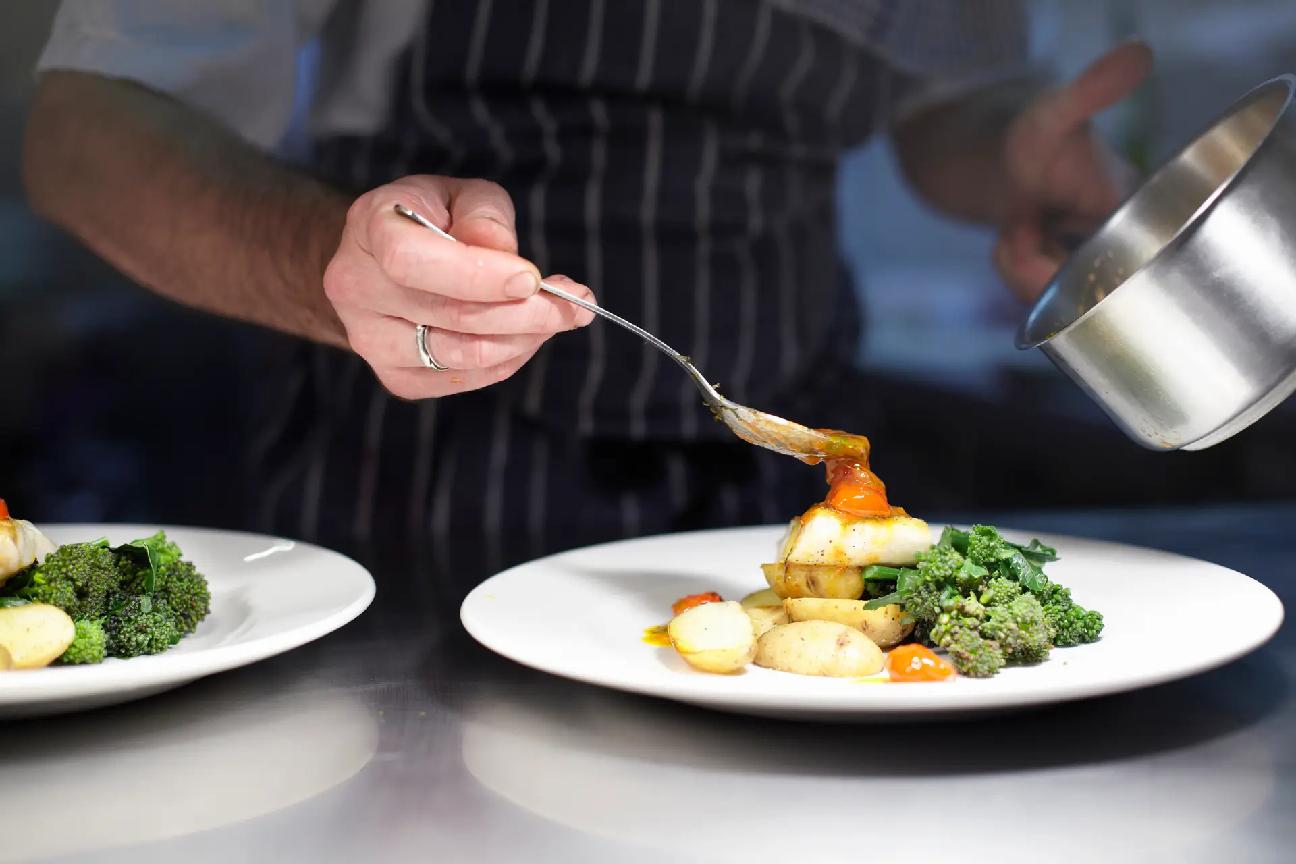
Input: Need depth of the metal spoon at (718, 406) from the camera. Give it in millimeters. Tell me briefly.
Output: 705 millimeters from the camera.
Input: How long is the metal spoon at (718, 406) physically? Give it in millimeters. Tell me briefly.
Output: Somewhere around 201 millimeters.
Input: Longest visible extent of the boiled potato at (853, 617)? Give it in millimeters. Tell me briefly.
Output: I'd say 47 millimeters.
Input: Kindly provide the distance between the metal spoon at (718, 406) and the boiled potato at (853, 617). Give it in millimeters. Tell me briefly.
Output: It comes to 105 millimeters.
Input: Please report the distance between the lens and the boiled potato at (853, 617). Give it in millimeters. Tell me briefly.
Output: Approximately 650 millimeters.
